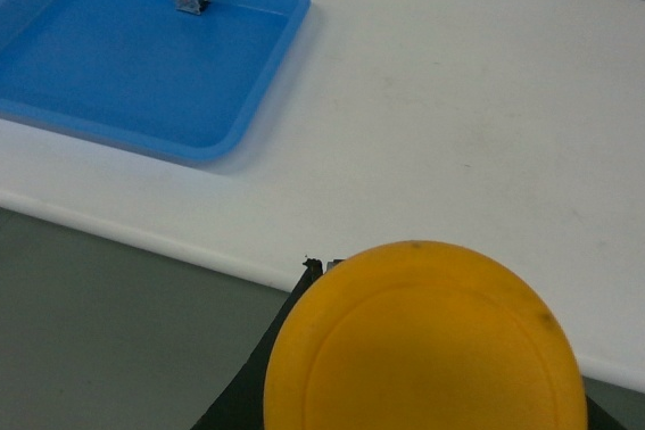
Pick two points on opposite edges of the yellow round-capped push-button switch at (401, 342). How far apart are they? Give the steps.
Actual span ≈ 4.3 cm
Opposite edges: (275, 342), (568, 342)
Span in the image = 568 - 275 = 293 px
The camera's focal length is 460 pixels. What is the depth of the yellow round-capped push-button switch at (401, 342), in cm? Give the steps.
Depth = focal length × actual span / span in the image = 460 × 4.3 / 293 = 6.8 cm
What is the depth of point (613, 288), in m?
0.367
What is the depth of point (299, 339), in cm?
6.7
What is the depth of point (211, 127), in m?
0.433
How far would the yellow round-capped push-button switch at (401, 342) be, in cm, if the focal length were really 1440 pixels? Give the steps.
Depth = focal length × actual span / span in the image = 1440 × 4.3 / 293 = 21.1 cm
